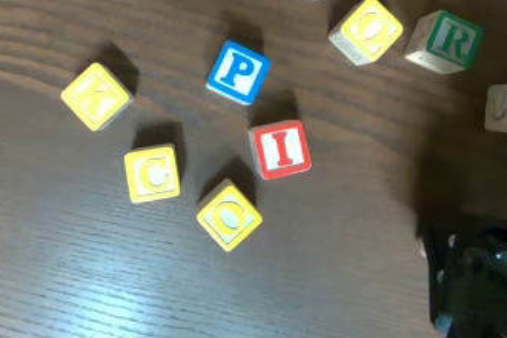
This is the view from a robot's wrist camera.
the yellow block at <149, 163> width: 0.029 m
